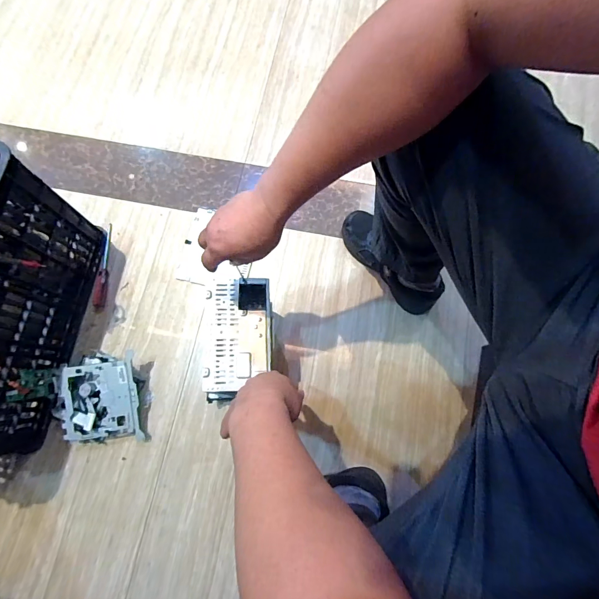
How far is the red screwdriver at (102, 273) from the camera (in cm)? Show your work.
Edge pixels: (109, 224), (97, 311)
Actual span parallel to the image plane ≈ 19.5 cm
Span in pixels = √((109 − 97)² + (311 − 224)²) = 88 px
Focal length ≈ 340 px
Depth = focal length × actual span / span in pixels = 340 × 19.5 / 88 = 75.3 cm
